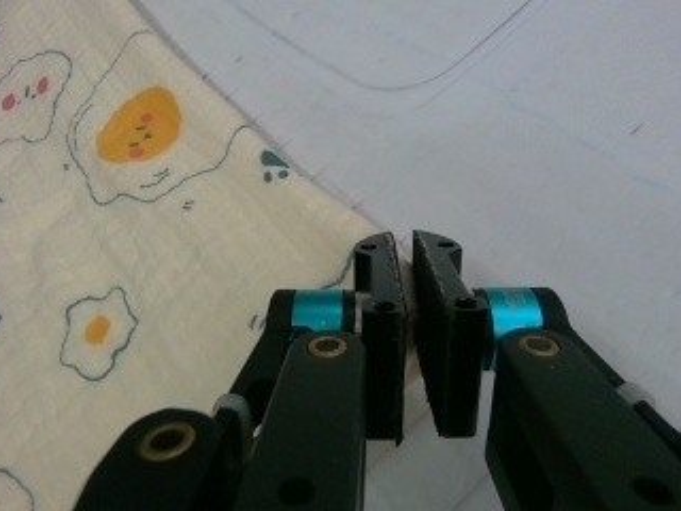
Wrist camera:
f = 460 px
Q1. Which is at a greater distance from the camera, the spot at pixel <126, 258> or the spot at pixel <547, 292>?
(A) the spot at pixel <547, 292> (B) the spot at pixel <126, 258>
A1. B

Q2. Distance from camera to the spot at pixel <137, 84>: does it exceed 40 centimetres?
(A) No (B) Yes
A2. A

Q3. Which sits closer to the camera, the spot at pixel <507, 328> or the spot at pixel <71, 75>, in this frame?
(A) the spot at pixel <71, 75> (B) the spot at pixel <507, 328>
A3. B

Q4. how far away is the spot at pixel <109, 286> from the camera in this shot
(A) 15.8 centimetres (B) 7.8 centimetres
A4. A

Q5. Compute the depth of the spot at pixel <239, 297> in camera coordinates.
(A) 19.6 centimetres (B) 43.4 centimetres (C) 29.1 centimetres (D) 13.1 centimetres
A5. D

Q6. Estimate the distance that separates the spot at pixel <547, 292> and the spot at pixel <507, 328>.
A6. 1.0 centimetres

